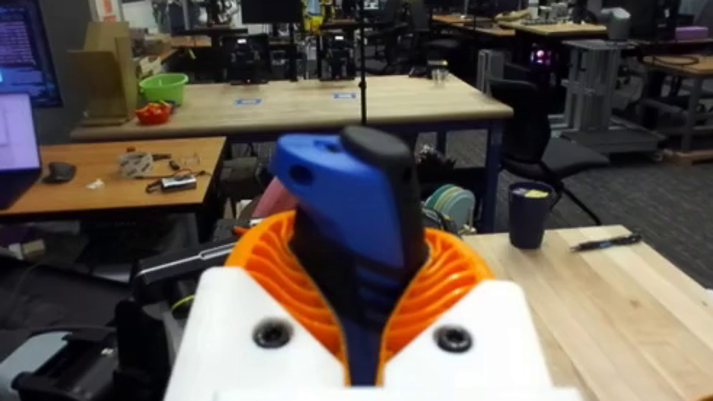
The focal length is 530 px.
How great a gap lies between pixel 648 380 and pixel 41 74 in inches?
55.99

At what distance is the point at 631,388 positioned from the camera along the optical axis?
0.589 meters

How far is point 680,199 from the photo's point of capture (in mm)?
2848

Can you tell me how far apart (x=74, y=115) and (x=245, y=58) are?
0.663 meters

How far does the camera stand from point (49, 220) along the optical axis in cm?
101.7

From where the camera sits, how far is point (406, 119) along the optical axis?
1561 millimetres

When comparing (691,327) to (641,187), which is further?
(641,187)

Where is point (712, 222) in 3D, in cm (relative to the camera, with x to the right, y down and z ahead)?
(173.4, 10.6, 260.4)

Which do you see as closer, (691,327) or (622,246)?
(691,327)

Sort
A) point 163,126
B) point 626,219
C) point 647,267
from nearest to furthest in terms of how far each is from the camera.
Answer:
point 647,267, point 163,126, point 626,219

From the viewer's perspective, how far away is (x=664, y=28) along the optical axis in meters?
3.490

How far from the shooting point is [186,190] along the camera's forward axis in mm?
1093

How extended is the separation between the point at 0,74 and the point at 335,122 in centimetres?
85.1

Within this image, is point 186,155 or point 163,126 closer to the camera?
point 186,155

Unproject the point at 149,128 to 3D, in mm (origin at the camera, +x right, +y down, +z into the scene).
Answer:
(-575, -202, 1465)

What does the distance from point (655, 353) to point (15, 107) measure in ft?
4.419

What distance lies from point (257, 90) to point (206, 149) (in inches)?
24.18

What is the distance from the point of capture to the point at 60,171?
116.0cm

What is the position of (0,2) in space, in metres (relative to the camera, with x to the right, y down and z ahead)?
(-0.848, -0.474, 1.240)

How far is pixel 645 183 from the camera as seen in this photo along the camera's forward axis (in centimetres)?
303.1

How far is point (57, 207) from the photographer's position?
3.372 ft

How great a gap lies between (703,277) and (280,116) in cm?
183.4

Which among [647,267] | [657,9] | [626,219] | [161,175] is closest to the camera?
[647,267]
